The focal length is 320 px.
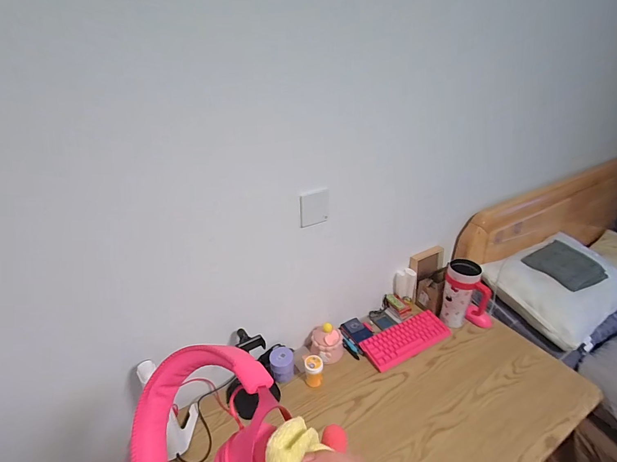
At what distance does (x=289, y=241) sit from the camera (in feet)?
3.672

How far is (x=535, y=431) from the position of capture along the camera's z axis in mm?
811

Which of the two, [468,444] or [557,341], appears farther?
[557,341]

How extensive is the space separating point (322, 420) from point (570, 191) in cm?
129.1

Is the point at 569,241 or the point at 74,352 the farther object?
the point at 569,241

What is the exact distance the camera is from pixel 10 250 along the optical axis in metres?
0.904

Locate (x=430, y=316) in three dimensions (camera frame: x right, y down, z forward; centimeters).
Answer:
(41.3, 28.9, 108.3)

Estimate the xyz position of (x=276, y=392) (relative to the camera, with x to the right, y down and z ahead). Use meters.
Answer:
(-0.089, 0.442, 0.876)

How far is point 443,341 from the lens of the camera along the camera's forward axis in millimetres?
1038

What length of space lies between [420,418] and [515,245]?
2.785 feet

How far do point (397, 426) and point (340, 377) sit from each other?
0.192 metres

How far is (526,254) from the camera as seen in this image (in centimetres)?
124.1

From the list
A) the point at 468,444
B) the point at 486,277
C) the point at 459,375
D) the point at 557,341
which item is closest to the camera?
the point at 468,444

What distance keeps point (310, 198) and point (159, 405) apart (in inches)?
22.09

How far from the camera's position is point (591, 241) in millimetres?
1678

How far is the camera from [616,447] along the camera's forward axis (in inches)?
37.60

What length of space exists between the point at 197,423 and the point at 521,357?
95.6 cm

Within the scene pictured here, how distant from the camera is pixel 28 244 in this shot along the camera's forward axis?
37.15 inches

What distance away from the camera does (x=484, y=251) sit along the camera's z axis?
119.9 cm

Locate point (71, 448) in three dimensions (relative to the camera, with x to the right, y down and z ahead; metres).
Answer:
(-0.695, 0.639, 0.937)

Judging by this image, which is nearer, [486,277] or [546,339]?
[546,339]

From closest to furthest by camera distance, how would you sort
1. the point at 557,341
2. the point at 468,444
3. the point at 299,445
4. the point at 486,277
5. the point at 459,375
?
the point at 299,445 → the point at 468,444 → the point at 459,375 → the point at 557,341 → the point at 486,277

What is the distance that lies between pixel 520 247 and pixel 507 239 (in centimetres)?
12.2
